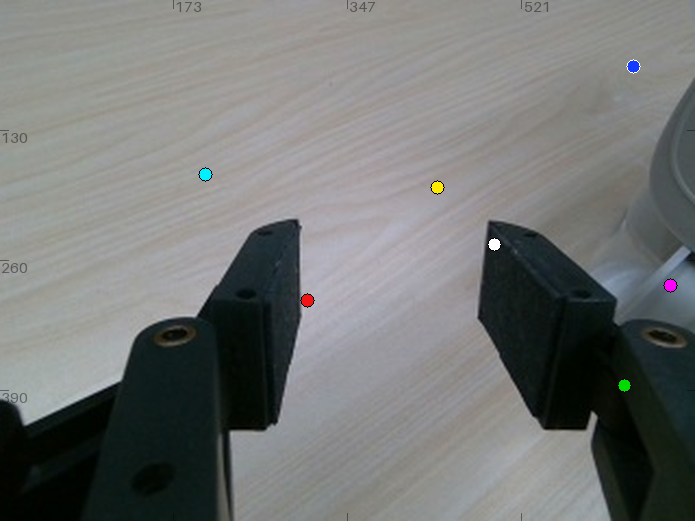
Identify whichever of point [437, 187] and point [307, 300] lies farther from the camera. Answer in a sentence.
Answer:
Comparing how far point [437, 187] and point [307, 300] are from the camera, the farther is point [437, 187].
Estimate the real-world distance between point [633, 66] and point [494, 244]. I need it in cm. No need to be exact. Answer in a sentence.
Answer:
From point [633, 66] to point [494, 244] it is 39 cm.
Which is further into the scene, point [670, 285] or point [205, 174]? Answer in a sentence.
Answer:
Of the pair point [670, 285] and point [205, 174], the one farther out is point [205, 174].
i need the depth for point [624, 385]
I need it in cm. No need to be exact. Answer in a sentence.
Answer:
Point [624, 385] has a depth from the camera of 7 cm.
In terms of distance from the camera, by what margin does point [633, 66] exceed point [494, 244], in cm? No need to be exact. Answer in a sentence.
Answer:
The distance from the camera to point [633, 66] exceeds that to point [494, 244] by 28 cm.
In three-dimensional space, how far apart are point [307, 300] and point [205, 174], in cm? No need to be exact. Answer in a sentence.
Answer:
A string stretched from point [307, 300] to point [205, 174] would measure 10 cm.
